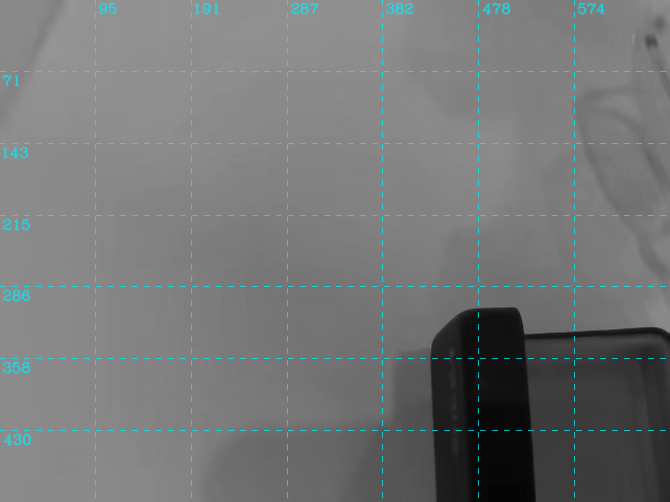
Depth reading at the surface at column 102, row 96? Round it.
About 0.35 m from the camera.
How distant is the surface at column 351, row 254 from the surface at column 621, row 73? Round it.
0.14 m
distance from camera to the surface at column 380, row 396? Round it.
Depth: 0.27 m.
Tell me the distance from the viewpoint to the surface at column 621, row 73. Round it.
It's roughly 0.28 m from the lens.
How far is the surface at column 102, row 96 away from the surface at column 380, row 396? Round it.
Around 0.22 m, point to point.
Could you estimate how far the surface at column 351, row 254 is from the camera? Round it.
I'd say 0.29 m.
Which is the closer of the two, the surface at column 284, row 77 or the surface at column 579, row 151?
The surface at column 579, row 151 is closer.
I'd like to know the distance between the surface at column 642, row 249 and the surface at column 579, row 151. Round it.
About 0.05 m, straight-line.
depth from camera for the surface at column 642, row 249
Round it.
It's 0.26 m away.
